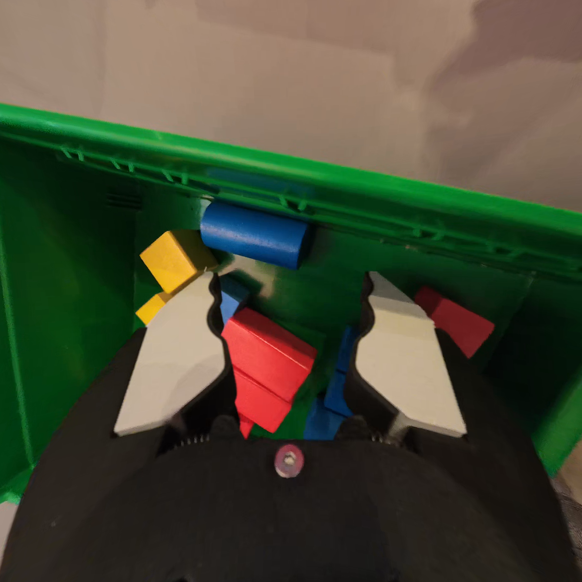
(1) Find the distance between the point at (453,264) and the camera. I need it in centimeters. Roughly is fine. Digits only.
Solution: 15
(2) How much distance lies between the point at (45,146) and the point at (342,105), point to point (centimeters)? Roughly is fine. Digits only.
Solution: 15
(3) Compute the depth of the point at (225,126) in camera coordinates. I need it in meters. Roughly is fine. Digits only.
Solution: 0.16
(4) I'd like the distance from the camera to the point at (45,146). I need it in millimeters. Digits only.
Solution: 105
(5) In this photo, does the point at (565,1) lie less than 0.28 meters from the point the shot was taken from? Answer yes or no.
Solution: yes
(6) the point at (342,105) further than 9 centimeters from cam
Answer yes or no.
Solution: yes
